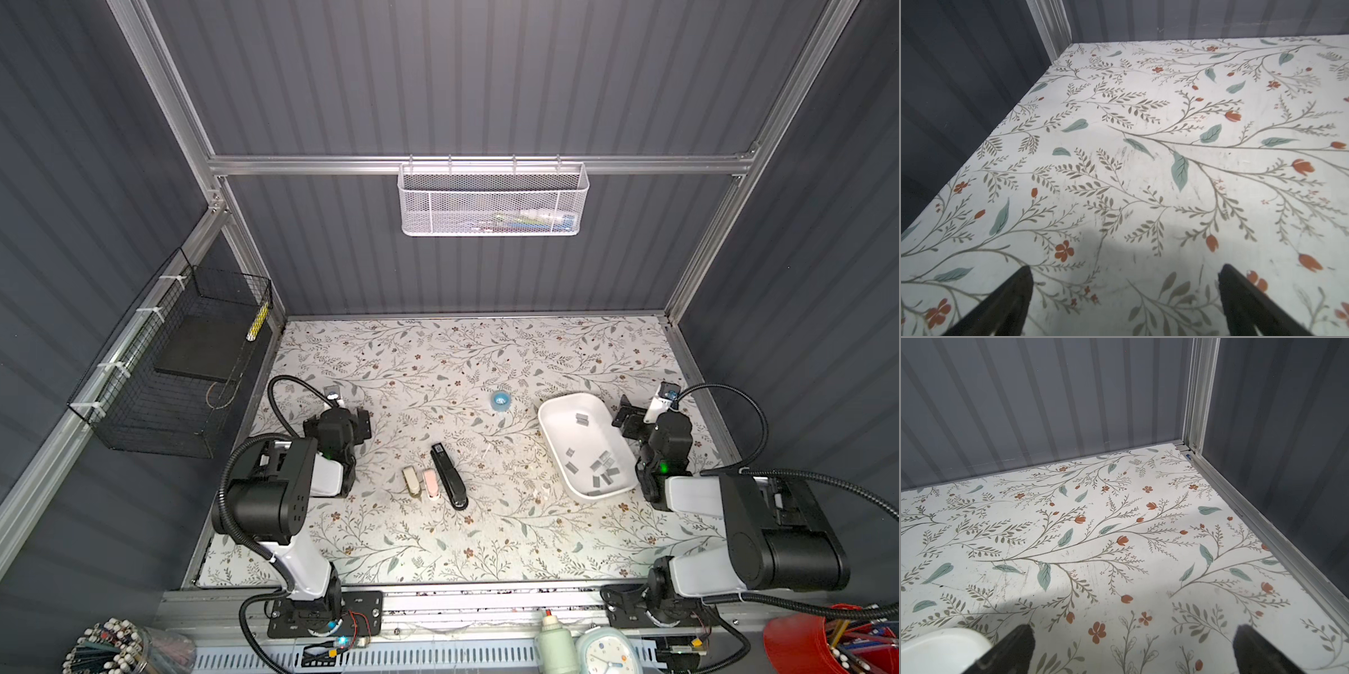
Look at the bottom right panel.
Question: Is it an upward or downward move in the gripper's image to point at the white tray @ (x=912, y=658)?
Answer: down

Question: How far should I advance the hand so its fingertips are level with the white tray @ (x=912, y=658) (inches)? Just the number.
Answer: 0.8

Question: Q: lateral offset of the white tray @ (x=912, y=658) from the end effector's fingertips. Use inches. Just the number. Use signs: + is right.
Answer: -5.6

